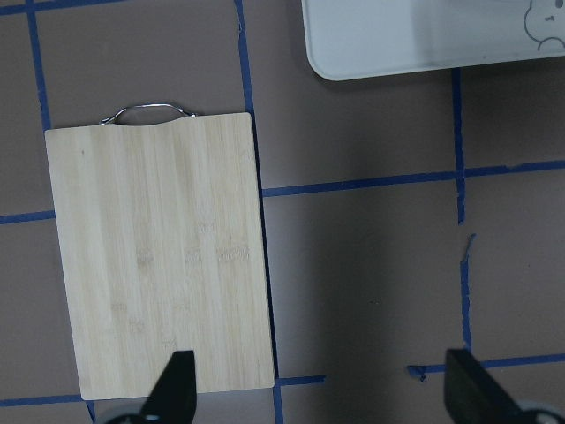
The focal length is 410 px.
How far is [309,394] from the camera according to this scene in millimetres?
515

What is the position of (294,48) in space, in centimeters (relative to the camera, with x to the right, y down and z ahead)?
(1.1, -19.0, 47.0)

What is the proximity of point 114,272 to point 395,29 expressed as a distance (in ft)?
1.416

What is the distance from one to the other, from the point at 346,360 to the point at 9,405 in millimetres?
437

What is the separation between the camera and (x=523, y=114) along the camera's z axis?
469 millimetres

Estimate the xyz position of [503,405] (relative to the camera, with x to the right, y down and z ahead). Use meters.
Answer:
(0.059, 0.052, 0.110)

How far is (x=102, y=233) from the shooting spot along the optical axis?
0.485 meters

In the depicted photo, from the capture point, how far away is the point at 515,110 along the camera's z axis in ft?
1.538

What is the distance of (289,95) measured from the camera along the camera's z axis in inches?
18.76

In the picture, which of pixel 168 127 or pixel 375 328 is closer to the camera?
pixel 168 127

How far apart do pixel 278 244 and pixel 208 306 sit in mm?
112

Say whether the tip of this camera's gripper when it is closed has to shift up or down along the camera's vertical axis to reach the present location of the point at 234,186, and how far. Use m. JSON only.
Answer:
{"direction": "up", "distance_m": 0.089}

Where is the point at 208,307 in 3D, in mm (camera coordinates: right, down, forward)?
(-91, 113, 493)

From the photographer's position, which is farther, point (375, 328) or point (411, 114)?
point (375, 328)

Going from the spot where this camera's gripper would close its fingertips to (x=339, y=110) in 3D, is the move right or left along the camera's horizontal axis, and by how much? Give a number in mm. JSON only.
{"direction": "right", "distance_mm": 51}

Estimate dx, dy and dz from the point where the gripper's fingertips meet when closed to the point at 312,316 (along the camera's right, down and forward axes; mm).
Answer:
(22, 69, 344)

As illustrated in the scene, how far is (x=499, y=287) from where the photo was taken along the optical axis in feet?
1.621

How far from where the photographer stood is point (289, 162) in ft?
1.589

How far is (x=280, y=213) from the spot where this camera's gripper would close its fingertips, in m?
0.336

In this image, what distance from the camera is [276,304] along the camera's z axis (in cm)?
50.3

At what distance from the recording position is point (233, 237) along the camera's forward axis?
1.581ft

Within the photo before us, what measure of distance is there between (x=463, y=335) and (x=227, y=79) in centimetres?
41.9

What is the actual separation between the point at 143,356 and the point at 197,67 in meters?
0.352

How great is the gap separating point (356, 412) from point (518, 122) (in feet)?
1.314

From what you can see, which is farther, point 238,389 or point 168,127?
point 238,389
